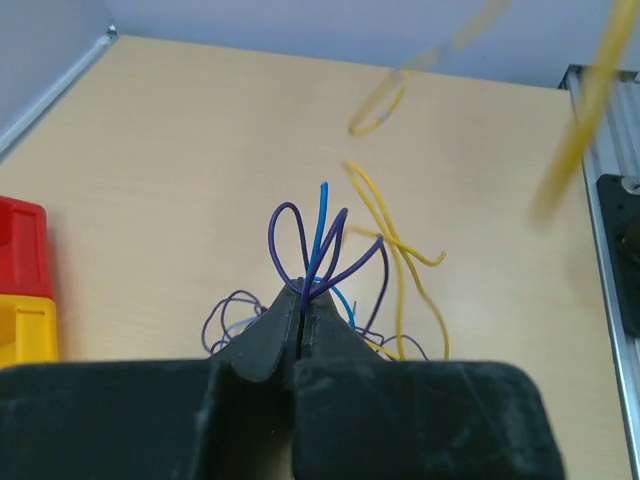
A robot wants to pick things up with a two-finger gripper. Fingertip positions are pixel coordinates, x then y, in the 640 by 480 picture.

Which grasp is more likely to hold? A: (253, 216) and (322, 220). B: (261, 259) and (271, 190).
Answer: A

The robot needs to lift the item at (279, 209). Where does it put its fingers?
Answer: [[263, 223], [311, 224]]

